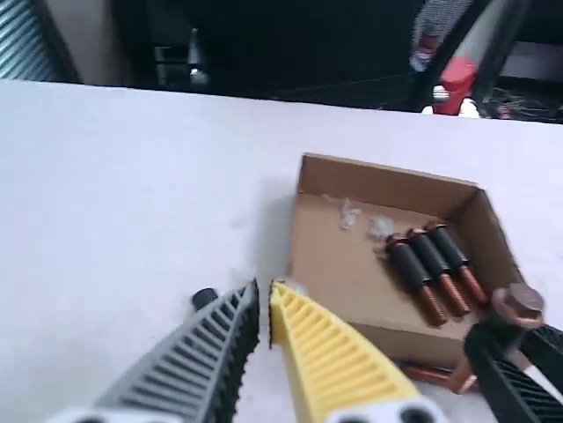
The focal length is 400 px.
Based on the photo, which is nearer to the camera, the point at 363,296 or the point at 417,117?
the point at 363,296

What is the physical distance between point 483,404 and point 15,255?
1.086 feet

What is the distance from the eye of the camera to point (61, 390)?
0.732ft

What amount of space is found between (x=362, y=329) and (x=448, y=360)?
0.060m

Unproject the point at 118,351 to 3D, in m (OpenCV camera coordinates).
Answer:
(-0.100, 0.084, 0.243)

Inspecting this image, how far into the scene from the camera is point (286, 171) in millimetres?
400

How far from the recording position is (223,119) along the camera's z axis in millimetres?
462

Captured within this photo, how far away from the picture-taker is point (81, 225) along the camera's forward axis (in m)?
0.318

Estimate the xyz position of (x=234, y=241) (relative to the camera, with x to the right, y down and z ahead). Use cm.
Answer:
(-3.9, 2.4, 32.3)

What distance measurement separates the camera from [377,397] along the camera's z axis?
0.082 metres

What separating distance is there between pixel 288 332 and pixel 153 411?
4.0 cm

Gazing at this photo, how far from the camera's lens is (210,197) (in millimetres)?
360

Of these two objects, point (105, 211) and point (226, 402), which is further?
point (105, 211)

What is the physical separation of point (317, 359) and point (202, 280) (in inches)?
8.09

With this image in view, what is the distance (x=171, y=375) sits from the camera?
8.7 centimetres

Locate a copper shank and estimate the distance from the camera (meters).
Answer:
(433, 375), 0.245 meters

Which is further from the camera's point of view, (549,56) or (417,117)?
(549,56)

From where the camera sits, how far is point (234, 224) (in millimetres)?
339
